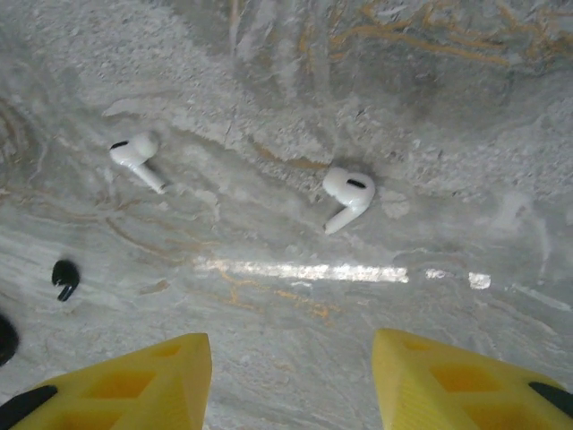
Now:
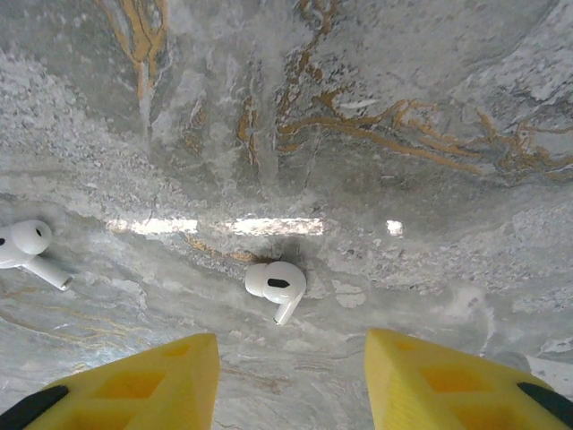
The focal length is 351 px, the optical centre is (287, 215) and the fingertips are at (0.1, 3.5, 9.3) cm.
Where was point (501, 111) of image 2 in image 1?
[519, 1]
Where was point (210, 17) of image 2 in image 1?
out of view
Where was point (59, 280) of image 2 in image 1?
[158, 184]
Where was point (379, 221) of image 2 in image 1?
[417, 121]
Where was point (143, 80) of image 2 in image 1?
[234, 11]
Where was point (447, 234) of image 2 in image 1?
[483, 131]
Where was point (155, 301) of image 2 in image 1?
[227, 212]
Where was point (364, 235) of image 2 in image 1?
[404, 135]
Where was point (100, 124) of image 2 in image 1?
[202, 49]
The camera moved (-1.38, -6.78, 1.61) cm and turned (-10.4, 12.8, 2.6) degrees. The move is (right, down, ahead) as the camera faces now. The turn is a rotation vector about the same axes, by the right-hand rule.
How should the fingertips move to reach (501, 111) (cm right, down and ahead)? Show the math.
Match in image 1: (519, 1)
Lens distortion: small
Corrected for the turn = (519, 1) rotated by (10.4, -12.8, -2.6) degrees = (431, -74)
Shift in y = -74 - 111 = -185 px
Pixels from centre = -74 - 215 = -289 px
Depth = (focal length × move down - pixels from centre × move ahead) / shift = (351 × (-6.78) - (-289) × 1.61) / (-185) = (-2379.78 - (-465.29)) / (-185) = -1914.49 / (-185) = 10.3 cm
Right of the camera = (x - centre x) × depth / focal length = (501 - 287) × 10.3 / 351 = 6.3 cm
Down from the camera = (y - centre y) × depth / focal length = (111 - 215) × 10.3 / 351 = -3.1 cm
Offset = (right, down, depth) - fingertips = (6.3, -3.1, 10.3) - (0.1, 3.5, 9.3) = (6.2, -6.6, 1.0) cm
Between the fingers? no
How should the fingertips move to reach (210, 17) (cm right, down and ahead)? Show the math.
Match in image 1: out of view, so can't triangulate
Depth ≈ 9.4 cm
Right of the camera = (x - centre x) × depth / focal length = (210 - 287) × 9.4 / 351 = -2.1 cm
Down from the camera = (y - centre y) × depth / focal length = (17 - 215) × 9.4 / 351 = -5.3 cm
Offset = (right, down, depth) - fingertips = (-2.1, -5.3, 9.4) - (0.1, 3.5, 9.3) = (-2.2, -8.8, 0.1) cm
Between the fingers? no
